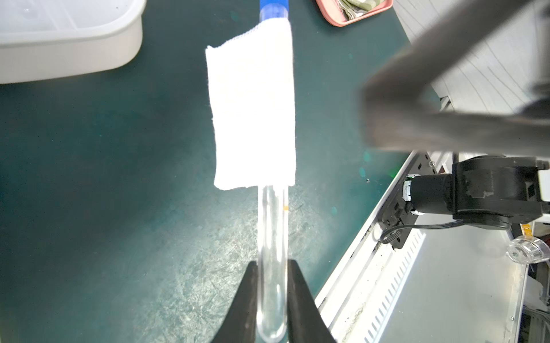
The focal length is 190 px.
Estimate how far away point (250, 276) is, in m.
0.082
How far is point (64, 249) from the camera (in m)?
0.154
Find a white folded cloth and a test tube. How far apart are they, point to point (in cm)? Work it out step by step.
White folded cloth: pixel (253, 103), depth ≈ 8.3 cm
Test tube: pixel (272, 226), depth ≈ 8.4 cm
Gap in the image plane ≈ 5.0 cm
Depth gap = 8.4 - 8.3 = 0.1 cm
Distance = sqrt(gap in the image plane^2 + depth gap^2) = sqrt(5.0^2 + 0.1^2) = 5.0 cm
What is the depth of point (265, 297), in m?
0.086
